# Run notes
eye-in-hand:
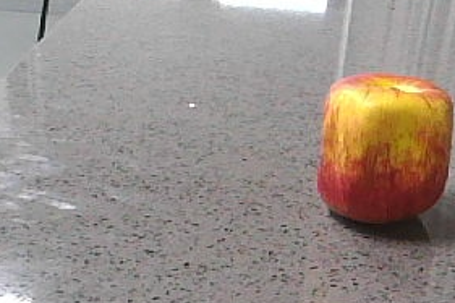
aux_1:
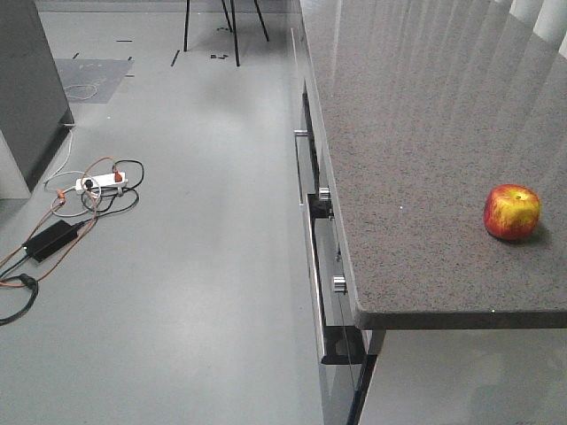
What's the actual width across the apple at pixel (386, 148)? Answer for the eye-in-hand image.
Measured across, the apple at pixel (386, 148) comes to 6.0 cm.
